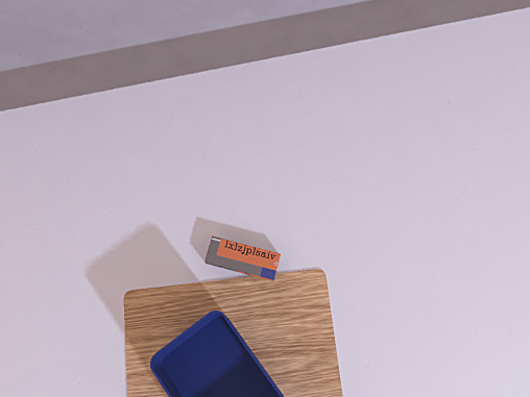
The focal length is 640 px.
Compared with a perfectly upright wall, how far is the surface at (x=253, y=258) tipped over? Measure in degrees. 90°
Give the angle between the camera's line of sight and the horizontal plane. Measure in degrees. 76°
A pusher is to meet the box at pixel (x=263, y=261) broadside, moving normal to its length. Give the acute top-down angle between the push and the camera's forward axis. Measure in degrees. 15°
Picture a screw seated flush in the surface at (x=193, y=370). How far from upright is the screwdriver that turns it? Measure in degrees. 0°
